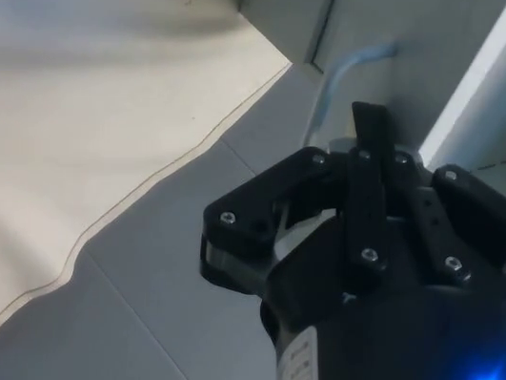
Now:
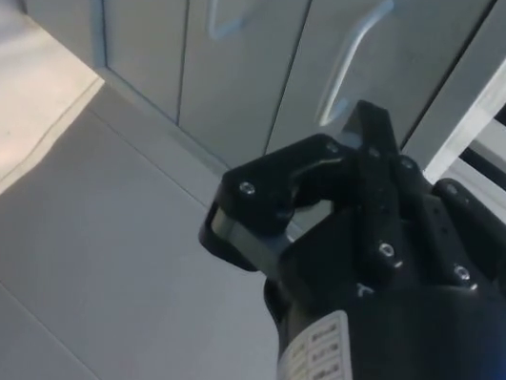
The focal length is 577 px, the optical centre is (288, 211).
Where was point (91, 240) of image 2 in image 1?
[194, 243]
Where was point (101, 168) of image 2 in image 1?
[210, 178]
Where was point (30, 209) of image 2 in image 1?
[140, 208]
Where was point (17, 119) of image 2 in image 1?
[202, 108]
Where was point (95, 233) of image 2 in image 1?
[198, 237]
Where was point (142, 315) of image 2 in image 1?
[232, 321]
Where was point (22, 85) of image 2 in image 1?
[216, 77]
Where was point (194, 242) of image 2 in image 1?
hidden
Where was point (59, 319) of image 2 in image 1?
[155, 314]
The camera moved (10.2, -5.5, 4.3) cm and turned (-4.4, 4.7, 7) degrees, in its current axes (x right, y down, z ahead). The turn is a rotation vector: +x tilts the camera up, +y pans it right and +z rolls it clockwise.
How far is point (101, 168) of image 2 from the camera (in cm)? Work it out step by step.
Match in image 1: (210, 178)
Lens distortion: small
Without the rotation = (210, 178) rotated by (4.4, -4.7, -7) degrees = (154, 145)
Shift in x = 154 - 101 = 53 px
Pixels from centre = 154 - 288 = -134 px
Depth = (focal length * move right - pixels from centre * move ahead) / shift = (577 * 10.2 - (-134) * 4.3) / 53 = (5885.4 - (-576.2)) / 53 = 6461.6 / 53 = 121.9 cm
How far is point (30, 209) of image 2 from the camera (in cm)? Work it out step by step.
Match in image 1: (140, 208)
Lens distortion: small
Without the rotation = (140, 208) rotated by (4.4, -4.7, -7) degrees = (86, 185)
Shift in x = 86 - 30 = 56 px
Pixels from centre = 86 - 288 = -202 px
Depth = (focal length * move right - pixels from centre * move ahead) / shift = (577 * 10.2 - (-202) * 4.3) / 56 = (5885.4 - (-868.6)) / 56 = 6754 / 56 = 120.6 cm
